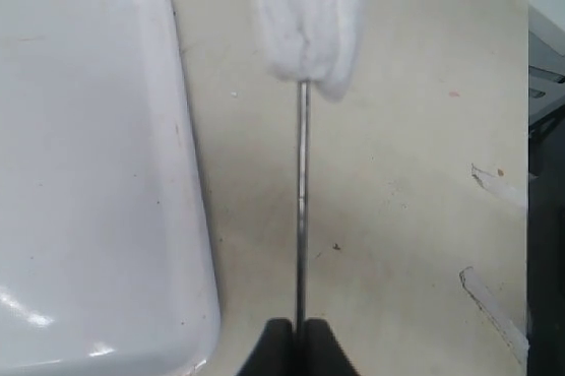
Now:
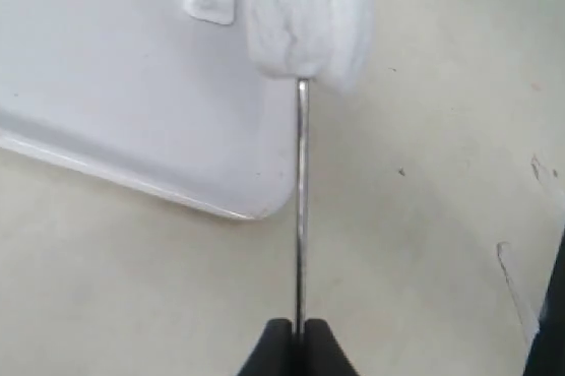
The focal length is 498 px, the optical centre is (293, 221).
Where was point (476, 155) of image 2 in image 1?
[410, 193]
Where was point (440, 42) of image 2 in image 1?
[339, 95]
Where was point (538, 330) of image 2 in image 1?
[528, 346]
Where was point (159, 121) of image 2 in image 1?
[60, 319]
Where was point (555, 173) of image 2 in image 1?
[500, 172]
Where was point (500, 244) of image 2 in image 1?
[463, 272]
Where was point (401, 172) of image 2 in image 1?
[336, 247]
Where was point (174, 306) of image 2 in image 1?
out of view
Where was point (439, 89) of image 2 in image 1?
[352, 144]
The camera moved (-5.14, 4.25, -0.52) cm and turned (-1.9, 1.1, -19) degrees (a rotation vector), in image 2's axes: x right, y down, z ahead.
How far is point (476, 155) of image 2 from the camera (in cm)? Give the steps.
Same point in image 1: (410, 193)
Lens distortion: small
Without the rotation = (410, 193) rotated by (1.9, -1.1, 19) degrees = (406, 215)
Parallax in x = 406 - 476 = -70 px
Pixels from centre = 406 - 293 = 113 px
Depth = (focal length × move right - pixels from centre × move ahead) / parallax = (498 × (-5.14) - 113 × (-0.52)) / (-70) = (-2559.72 - (-58.76)) / (-70) = -2500.96 / (-70) = 35.7 cm
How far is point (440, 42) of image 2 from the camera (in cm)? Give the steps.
Same point in image 1: (339, 95)
Lens distortion: small
Without the rotation = (339, 95) rotated by (1.9, -1.1, 19) degrees = (371, 98)
Parallax in x = 371 - 440 = -69 px
Pixels from centre = 371 - 293 = 78 px
Depth = (focal length × move right - pixels from centre × move ahead) / parallax = (498 × (-5.14) - 78 × (-0.52)) / (-69) = (-2559.72 - (-40.56)) / (-69) = -2519.16 / (-69) = 36.5 cm
